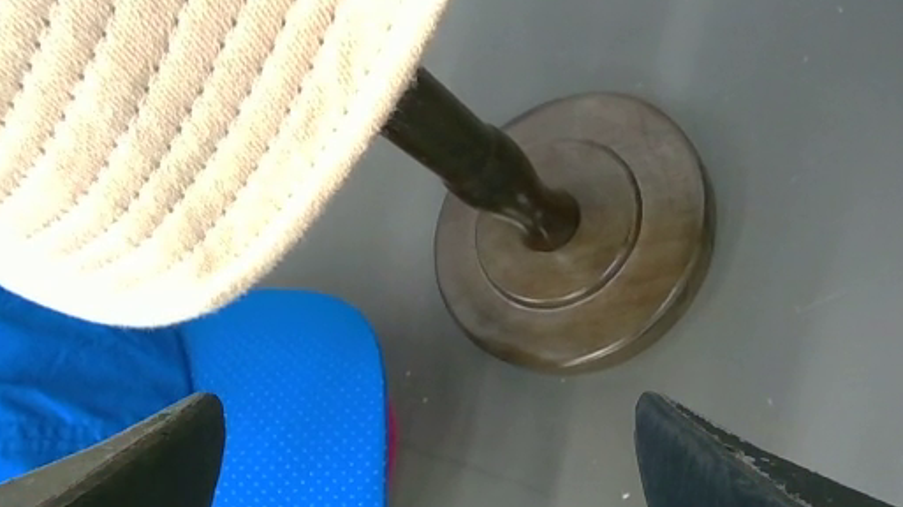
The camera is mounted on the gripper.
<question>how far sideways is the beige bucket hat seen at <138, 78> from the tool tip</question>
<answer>Left by 1.7 inches</answer>
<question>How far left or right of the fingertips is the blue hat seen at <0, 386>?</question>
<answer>Left by 6.3 inches</answer>
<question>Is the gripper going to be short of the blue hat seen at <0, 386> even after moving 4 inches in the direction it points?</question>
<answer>No</answer>
